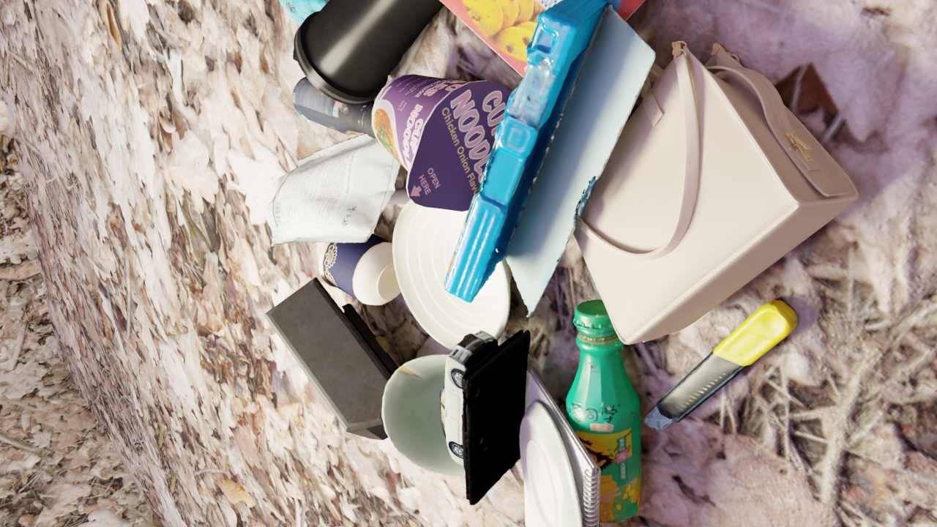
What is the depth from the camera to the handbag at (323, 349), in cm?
88.6
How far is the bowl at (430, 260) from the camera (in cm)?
71.6
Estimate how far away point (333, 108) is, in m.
0.760
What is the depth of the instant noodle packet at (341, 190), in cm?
83.9
